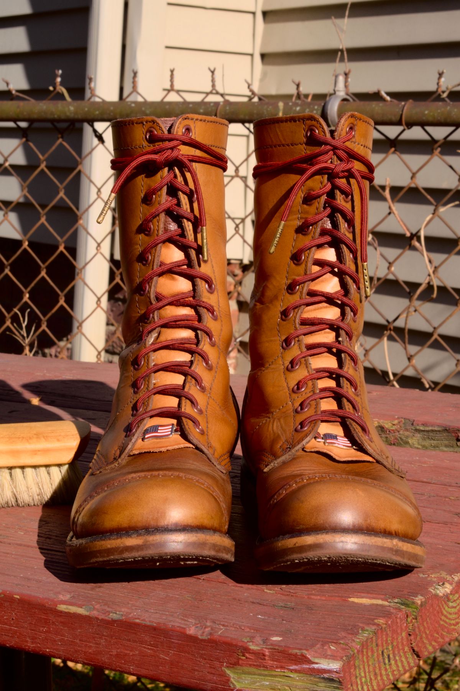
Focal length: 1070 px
The boot leather sole at 338,553 lies at roughly 64.4 cm from the camera.
Between the red boot lace at 327,266 and the boot toe cap at 340,509, the one more in the foreground is the boot toe cap.
From where the picture was taken, the tan leather boot at 317,362 is about 76.8 cm away.
The boot tongue at 166,355 sits 77.0 cm from the camera.
Comparing the surface at 318,263 and the surface at 370,524, the more distant object is the surface at 318,263.
The actual distance between the tan leather boot at 317,362 and the boot toe cap at 340,509 is close to 14.2 cm.
